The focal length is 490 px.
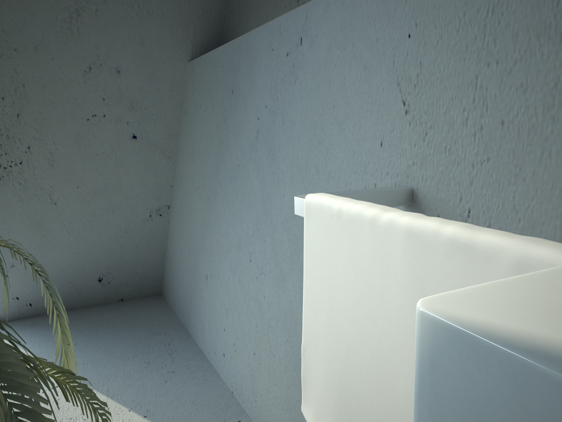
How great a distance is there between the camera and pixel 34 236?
2.24m

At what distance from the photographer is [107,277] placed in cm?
263

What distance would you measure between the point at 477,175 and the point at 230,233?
1.08 meters

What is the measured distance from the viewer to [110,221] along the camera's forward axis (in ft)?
7.71

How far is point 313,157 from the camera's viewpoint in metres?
1.08

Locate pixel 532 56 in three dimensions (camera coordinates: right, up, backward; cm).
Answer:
(30, 18, -58)

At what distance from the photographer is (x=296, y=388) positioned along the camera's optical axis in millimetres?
1282

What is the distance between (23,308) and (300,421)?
1.90 meters

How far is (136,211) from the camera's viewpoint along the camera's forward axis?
2.37 m

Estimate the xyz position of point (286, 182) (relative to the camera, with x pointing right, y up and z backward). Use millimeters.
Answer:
(14, 72, -1213)

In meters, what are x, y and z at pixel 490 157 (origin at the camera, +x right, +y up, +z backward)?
(0.28, 0.07, -0.65)

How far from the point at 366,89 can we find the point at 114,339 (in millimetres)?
1903

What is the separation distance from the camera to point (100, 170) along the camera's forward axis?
83.1 inches

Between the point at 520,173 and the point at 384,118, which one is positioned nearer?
the point at 520,173

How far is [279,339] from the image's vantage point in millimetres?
1357

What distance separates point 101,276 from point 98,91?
1137mm

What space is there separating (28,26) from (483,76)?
4.97ft

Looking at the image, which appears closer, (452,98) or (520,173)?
(520,173)

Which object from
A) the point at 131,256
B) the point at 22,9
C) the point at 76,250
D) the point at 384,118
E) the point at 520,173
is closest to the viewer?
the point at 520,173

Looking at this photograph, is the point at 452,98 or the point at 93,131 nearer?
the point at 452,98

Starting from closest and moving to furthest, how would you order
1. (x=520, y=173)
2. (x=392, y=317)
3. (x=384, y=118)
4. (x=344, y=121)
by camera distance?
(x=392, y=317)
(x=520, y=173)
(x=384, y=118)
(x=344, y=121)

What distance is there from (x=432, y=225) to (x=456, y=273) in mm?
53

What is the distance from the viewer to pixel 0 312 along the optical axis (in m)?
2.51
